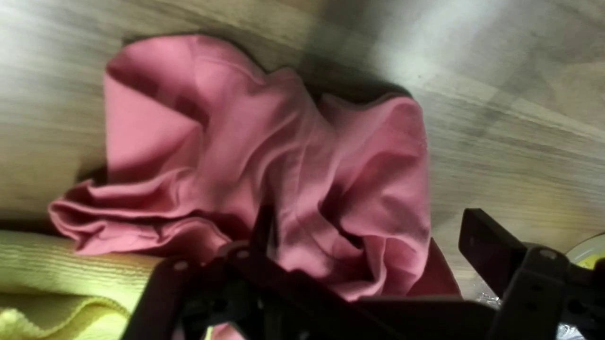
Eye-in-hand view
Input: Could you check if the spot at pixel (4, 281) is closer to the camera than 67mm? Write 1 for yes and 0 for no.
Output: 0
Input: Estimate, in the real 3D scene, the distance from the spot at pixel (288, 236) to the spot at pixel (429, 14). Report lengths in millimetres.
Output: 103mm
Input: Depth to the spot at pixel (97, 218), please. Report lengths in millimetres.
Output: 143mm
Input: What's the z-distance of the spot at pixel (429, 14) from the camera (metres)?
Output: 0.130m
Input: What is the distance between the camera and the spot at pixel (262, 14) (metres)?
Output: 0.116m
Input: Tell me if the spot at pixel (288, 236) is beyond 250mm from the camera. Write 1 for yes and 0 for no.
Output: 0
